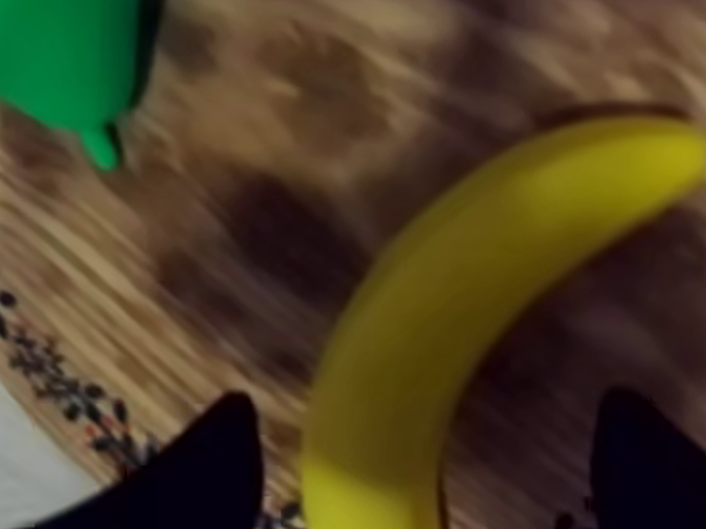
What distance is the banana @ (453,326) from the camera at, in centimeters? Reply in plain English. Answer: The camera is separated from the banana @ (453,326) by 14.6 centimeters.
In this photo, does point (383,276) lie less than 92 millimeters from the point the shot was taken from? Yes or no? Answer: No
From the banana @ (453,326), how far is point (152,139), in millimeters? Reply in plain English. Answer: The actual distance between the banana @ (453,326) and point (152,139) is close to 98 millimeters.
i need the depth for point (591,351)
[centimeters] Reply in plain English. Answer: The estimated depth of point (591,351) from the camera is 17.1 centimeters.
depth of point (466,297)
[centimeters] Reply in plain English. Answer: Seen from the camera, point (466,297) lies at a depth of 14.4 centimeters.
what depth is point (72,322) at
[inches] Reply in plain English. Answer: Point (72,322) has a depth from the camera of 8.3 inches.
